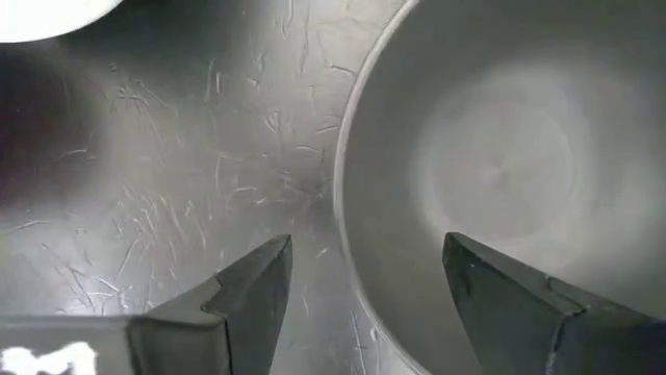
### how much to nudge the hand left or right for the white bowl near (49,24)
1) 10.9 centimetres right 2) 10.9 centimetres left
2

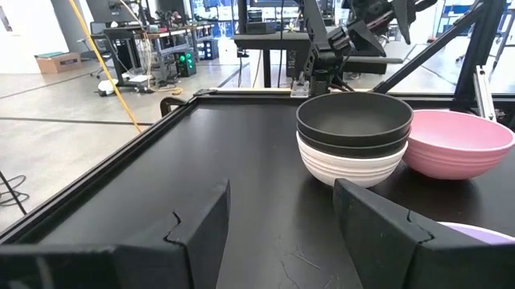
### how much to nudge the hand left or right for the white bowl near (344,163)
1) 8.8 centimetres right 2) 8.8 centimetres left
1

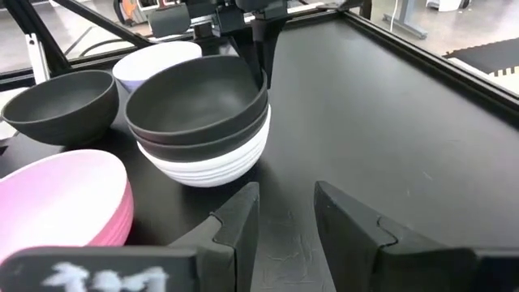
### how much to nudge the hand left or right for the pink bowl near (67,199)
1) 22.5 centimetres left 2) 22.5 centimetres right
1

